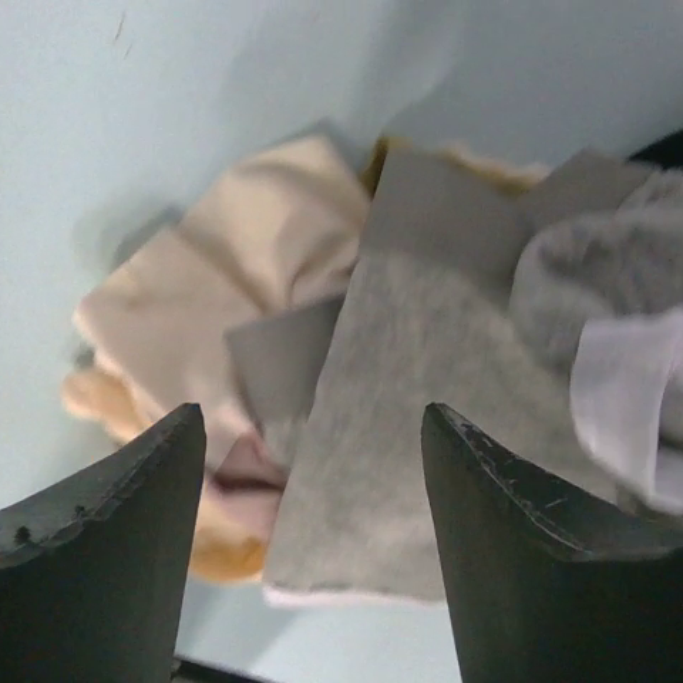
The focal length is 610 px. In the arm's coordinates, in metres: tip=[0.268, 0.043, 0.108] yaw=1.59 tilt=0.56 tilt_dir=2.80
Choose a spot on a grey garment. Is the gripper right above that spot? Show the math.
Grey garment: at (429, 347)
Where the gripper would land: (283, 351)
Gap right in the image ≈ 0.040 m
Gap up in the image ≈ 0.004 m
Image right, in the arm's axes = (cos(yaw), sin(yaw)) = (cos(1.59), sin(1.59)) = (-0.019, 1.000)
Image up, in the arm's axes = (-sin(yaw), cos(yaw)) = (-1.000, -0.019)
Move = gap right × image right + gap up × image up = 0.040 × (-0.019, 1.000) + 0.004 × (-1.000, -0.019) = (-0.005, 0.040) m
New position = tip + move = (0.268, 0.043) + (-0.005, 0.040) = (0.263, 0.083) m
Length of the move = √((-0.005)² + 0.040²) = 0.040 m
Lined up (within 0.02 m)? 0.040 ≥ 0.02, so no
